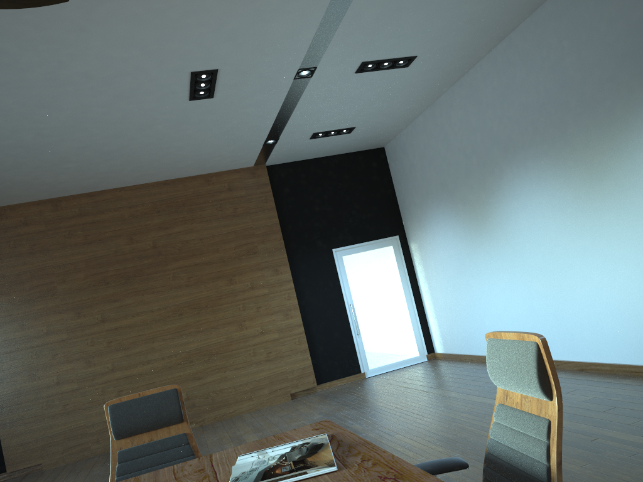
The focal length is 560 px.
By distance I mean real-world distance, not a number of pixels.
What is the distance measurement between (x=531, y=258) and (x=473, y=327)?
1874 millimetres

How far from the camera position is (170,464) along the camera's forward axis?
2845 mm

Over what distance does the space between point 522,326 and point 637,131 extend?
9.39ft

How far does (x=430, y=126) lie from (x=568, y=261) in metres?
3.06

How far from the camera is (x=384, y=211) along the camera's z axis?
945 centimetres

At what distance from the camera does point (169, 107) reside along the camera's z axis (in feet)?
19.2

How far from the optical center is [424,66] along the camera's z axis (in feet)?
20.9

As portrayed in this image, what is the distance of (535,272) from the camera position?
253 inches

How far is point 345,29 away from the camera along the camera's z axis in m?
5.03

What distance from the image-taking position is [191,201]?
8535 mm

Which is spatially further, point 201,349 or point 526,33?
point 201,349

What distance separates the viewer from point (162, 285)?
326 inches

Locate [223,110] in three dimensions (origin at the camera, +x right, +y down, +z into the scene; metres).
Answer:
(-1.10, -1.76, 6.25)

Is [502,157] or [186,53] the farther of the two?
[502,157]

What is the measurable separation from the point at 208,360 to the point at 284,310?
54.2 inches

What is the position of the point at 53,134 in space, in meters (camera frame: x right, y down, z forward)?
(-2.81, -1.38, 5.83)

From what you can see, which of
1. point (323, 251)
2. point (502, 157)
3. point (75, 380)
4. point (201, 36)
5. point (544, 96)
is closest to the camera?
point (201, 36)

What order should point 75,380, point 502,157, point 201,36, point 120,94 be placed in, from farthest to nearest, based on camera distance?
point 75,380, point 502,157, point 120,94, point 201,36

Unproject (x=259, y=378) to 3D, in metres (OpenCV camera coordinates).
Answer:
(-0.95, 1.70, 8.47)

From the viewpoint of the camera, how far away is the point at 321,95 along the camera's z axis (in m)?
6.50

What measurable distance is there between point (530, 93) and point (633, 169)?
1.51 metres

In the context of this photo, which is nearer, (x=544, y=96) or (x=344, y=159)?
(x=544, y=96)

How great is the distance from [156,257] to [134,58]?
407 centimetres
